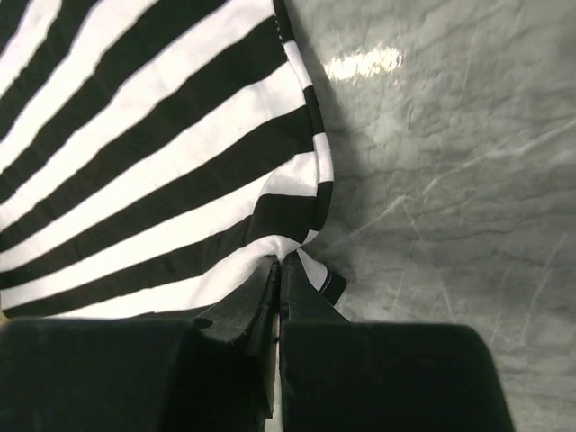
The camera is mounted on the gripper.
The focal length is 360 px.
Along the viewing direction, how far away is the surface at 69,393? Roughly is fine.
30 mm
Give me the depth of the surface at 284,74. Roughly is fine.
145 mm
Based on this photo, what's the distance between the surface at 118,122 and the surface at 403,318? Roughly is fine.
187 mm
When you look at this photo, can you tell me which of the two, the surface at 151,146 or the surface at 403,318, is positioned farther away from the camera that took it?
the surface at 151,146
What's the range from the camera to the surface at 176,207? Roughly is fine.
202 mm
